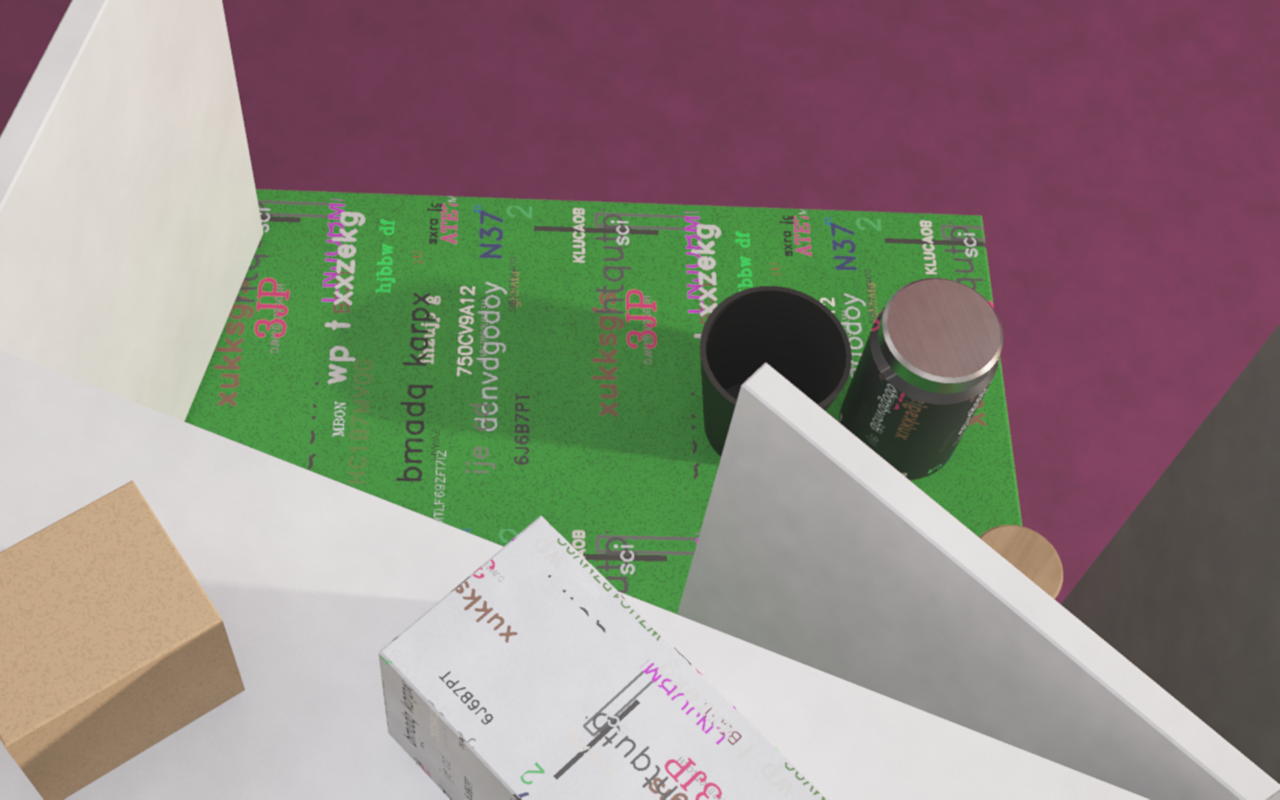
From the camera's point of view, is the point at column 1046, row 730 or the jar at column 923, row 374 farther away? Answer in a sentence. Of the jar at column 923, row 374 and the point at column 1046, row 730, the more remote from the camera is the jar at column 923, row 374.
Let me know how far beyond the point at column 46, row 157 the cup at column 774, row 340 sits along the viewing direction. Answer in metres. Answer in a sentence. Subtracting the depth of the point at column 46, row 157 from that of the cup at column 774, row 340 gives 0.287 m.
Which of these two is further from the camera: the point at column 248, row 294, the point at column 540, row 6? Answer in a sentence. Between the point at column 248, row 294 and the point at column 540, row 6, the one lying at greater depth is the point at column 540, row 6.
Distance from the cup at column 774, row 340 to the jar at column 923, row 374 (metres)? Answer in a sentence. distance from the jar at column 923, row 374 to the cup at column 774, row 340 is roughly 0.112 m
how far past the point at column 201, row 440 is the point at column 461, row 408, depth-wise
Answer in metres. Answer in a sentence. The difference in camera distance, the point at column 461, row 408 minus the point at column 201, row 440, is 0.368 m.
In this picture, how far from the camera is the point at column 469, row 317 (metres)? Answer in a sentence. From the lens, the point at column 469, row 317 is about 1.032 m away.
